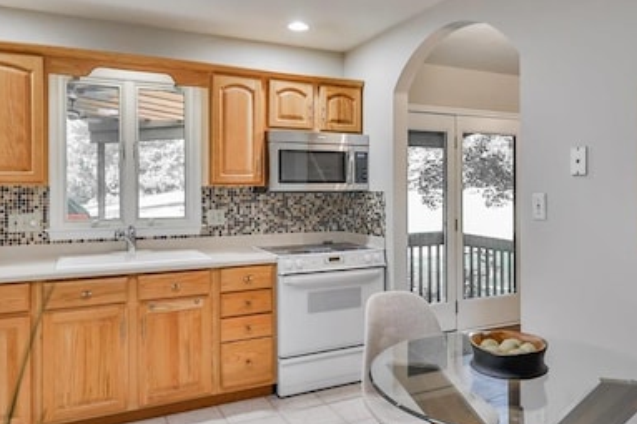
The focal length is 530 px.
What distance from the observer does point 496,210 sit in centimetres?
475

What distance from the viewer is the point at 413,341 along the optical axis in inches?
83.7

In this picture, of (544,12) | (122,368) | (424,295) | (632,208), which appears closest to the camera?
(632,208)

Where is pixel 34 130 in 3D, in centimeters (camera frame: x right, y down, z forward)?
(-164, -48, 318)

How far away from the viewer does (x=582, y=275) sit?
7.27 feet

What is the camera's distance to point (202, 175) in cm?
374

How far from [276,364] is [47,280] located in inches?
57.0

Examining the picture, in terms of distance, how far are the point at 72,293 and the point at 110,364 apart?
0.46 metres

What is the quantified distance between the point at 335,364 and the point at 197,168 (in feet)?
5.41

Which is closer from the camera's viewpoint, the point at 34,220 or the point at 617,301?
the point at 617,301

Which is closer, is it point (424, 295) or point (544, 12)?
point (544, 12)

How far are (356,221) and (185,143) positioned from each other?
141 cm

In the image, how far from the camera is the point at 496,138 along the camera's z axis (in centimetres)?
477

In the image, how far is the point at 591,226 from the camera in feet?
7.14

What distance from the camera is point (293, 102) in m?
3.82

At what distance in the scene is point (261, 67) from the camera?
158 inches

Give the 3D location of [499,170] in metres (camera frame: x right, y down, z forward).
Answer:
(1.69, -0.39, 4.77)

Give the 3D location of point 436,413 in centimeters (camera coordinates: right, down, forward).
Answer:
(32, 55, 144)

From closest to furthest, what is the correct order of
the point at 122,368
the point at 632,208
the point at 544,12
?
the point at 632,208 → the point at 544,12 → the point at 122,368

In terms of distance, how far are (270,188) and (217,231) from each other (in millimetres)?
549

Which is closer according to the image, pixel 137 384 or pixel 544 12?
pixel 544 12

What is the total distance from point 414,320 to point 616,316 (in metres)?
0.83

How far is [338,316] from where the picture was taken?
3615mm
